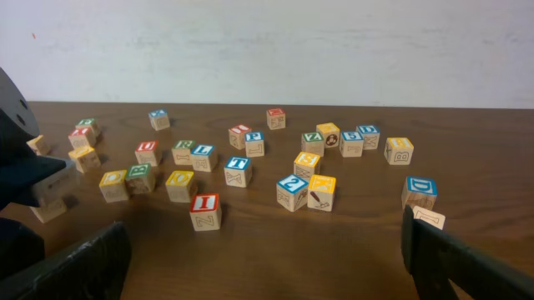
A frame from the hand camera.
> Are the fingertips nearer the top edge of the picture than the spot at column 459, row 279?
Yep.
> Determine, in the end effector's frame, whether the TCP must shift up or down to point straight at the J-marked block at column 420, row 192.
Down.
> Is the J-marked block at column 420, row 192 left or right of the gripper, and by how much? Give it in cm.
Right 18.2 cm.
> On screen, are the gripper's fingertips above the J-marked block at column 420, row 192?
Nope.
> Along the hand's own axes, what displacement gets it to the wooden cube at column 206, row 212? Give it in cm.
Left 6.5 cm, down 11.7 cm, forward 17.1 cm.
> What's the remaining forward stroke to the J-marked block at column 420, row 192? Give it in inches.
Approx. 7.7 in.
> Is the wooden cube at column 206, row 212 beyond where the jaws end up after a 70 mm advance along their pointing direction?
Yep.
